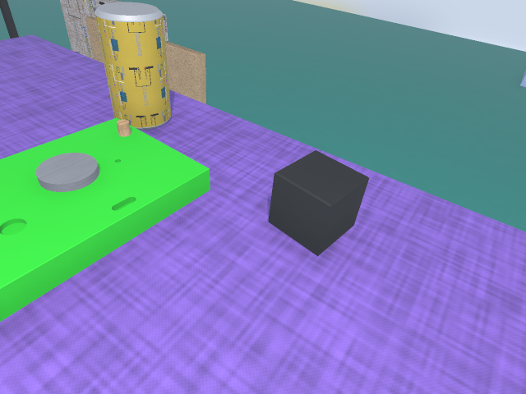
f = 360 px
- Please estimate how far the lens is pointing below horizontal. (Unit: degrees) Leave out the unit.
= 39
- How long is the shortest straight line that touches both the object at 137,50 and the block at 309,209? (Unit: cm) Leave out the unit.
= 19.7
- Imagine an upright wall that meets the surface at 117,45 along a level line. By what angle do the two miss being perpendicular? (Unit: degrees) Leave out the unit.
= 90
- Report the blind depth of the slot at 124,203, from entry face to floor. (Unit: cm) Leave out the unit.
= 0.5
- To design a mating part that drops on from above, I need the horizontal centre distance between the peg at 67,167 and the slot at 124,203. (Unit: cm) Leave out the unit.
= 6.3
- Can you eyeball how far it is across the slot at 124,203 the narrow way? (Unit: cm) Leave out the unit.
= 0.7
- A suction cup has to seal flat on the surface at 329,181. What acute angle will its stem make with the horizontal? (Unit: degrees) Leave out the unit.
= 90
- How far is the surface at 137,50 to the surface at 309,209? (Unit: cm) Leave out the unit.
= 24.3
